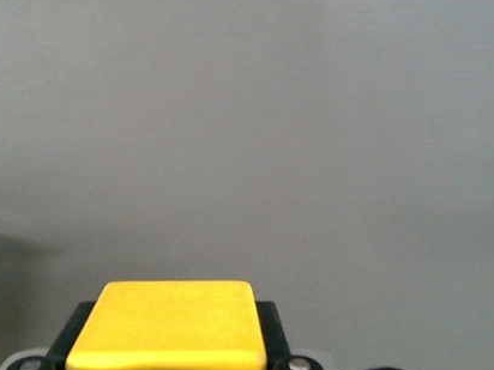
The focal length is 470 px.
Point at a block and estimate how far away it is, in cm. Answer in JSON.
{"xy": [166, 361], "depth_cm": 11.5}
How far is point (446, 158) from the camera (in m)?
0.540
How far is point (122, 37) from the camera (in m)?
0.525
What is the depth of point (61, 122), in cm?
54.7
